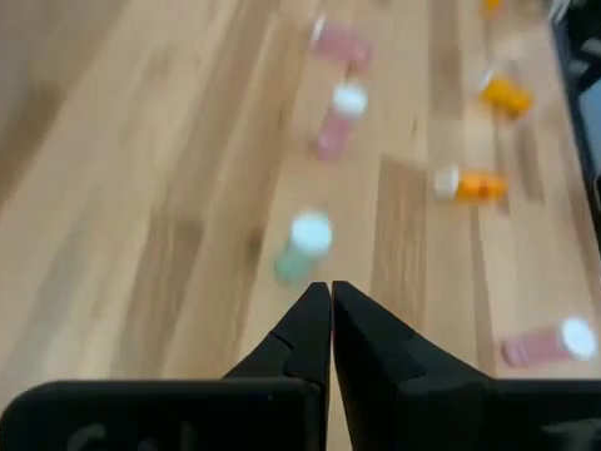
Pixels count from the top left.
offset to the white cap @ (x=579, y=338), gripper frame = Right: 17.9 cm; down: 10.3 cm; forward: 12.9 cm.
jaw tips to the orange bottle @ (x=461, y=186) forward along the tool axis = 26.3 cm.
the orange bottle @ (x=461, y=186) horizontal side vs hand = Right.
